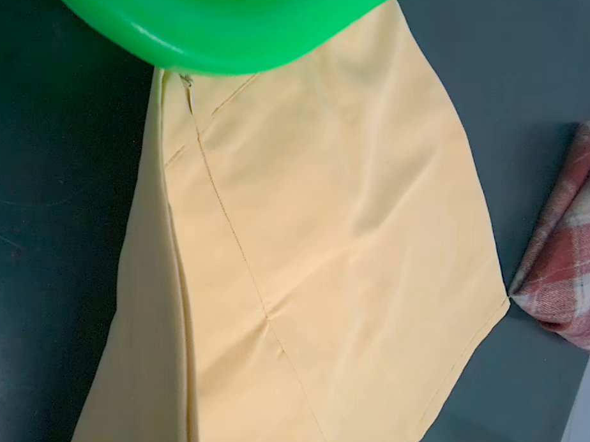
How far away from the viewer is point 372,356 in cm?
33.0

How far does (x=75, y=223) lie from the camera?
0.175 metres

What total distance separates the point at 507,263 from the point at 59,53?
45.8 cm

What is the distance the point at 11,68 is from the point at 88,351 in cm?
12.0

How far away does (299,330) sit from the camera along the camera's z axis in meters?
0.265

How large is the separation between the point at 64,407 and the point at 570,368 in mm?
695

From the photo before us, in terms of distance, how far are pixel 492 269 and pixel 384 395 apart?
17.6 cm

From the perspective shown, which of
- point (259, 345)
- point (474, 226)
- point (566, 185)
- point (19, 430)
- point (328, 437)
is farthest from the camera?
point (566, 185)

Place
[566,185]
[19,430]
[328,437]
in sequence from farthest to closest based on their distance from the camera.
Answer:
1. [566,185]
2. [328,437]
3. [19,430]

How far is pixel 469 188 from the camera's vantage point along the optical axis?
402 mm

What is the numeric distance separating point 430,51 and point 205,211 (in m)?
0.219

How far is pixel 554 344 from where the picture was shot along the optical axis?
0.625 meters

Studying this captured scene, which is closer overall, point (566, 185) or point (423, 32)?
point (423, 32)

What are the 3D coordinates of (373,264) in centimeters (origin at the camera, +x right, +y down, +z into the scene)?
(4.8, 2.9, 31.3)

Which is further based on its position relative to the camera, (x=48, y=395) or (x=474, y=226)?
(x=474, y=226)

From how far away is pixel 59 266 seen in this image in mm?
171

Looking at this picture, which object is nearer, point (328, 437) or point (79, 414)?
point (79, 414)

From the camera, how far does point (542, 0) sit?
458 mm

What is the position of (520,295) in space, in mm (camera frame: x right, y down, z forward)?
(217, 73, 500)

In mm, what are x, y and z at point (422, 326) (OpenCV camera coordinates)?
(97, 82, 381)

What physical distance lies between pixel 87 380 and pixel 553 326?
1.671ft

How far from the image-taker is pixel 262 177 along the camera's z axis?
0.748ft

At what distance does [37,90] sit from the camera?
158 mm
